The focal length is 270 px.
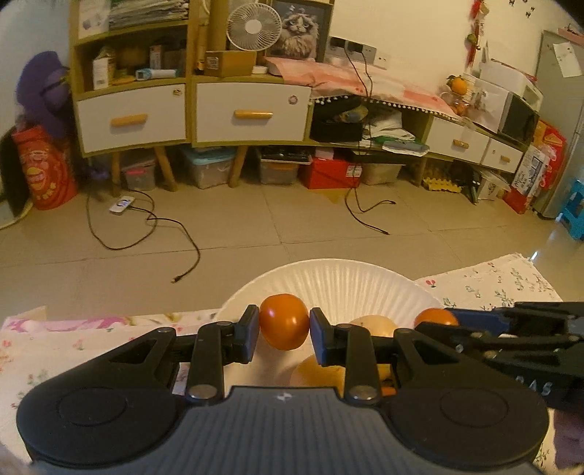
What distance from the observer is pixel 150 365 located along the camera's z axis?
0.067m

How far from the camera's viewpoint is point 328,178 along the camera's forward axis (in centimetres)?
100.8

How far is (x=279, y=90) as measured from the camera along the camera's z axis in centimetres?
73.4

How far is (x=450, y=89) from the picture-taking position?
1030 millimetres

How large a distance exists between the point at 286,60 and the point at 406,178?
81.5cm

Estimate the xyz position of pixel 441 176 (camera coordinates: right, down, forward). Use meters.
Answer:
(0.850, -0.399, 1.260)

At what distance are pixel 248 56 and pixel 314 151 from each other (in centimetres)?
42.7

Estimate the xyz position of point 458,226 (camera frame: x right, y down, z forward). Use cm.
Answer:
(76.1, -10.3, 100.9)

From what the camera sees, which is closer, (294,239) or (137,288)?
(137,288)

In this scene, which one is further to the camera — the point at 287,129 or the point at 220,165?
the point at 220,165

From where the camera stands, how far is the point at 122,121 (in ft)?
2.136

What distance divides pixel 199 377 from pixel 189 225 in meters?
0.776

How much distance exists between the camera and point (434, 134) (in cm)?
95.5

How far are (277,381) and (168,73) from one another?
835mm

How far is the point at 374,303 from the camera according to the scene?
8.46 inches

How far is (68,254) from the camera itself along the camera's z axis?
0.633m

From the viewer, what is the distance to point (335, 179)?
102.3 cm

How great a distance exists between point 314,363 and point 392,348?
0.074 m

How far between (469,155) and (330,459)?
4.835 ft

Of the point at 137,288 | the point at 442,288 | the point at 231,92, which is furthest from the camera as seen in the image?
the point at 231,92

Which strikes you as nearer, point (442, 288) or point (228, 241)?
point (442, 288)

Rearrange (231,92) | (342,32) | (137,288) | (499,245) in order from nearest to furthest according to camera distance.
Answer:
(137,288) < (231,92) < (342,32) < (499,245)

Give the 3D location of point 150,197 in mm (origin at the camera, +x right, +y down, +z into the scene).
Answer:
(-473, -186, 870)
